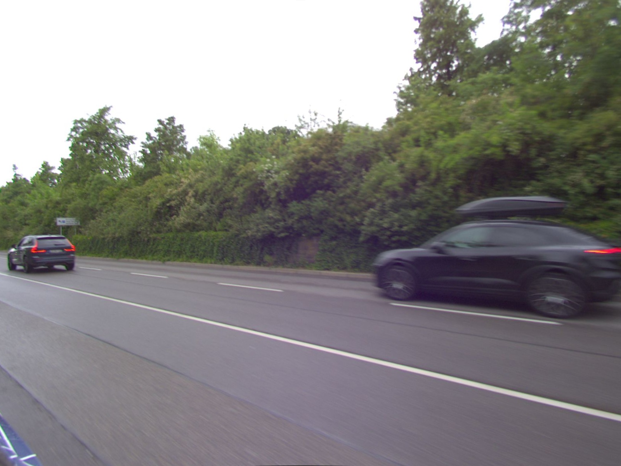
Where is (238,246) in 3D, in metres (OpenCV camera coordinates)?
(-3.25, 0.59, 17.30)

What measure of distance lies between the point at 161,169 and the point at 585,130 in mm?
27477

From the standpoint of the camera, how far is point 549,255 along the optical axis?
6.53 metres

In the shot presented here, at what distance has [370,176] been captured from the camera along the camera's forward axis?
14.2 metres

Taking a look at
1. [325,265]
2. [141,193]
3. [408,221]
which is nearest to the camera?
[408,221]

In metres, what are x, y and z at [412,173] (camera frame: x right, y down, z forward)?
(3.13, -1.78, 11.93)

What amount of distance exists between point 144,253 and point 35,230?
25707 millimetres

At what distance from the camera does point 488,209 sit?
417 inches

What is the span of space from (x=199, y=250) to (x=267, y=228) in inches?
204

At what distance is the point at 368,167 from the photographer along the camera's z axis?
14057 millimetres

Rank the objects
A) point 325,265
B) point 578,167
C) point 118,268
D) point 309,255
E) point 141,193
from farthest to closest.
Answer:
point 141,193 → point 118,268 → point 309,255 → point 325,265 → point 578,167

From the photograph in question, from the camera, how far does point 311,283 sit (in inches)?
464

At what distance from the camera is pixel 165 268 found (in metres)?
18.9

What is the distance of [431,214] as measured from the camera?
37.4 ft

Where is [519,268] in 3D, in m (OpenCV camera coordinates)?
(3.62, 0.60, 6.80)

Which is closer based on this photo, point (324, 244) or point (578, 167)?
point (578, 167)

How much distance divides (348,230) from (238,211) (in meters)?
7.27

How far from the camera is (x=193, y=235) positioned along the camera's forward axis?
1994 centimetres

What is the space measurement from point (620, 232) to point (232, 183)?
53.8ft

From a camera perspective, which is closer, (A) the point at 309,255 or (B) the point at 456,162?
(B) the point at 456,162

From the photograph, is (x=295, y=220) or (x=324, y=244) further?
(x=295, y=220)

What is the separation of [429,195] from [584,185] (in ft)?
12.2

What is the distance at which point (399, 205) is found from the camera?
1203 cm
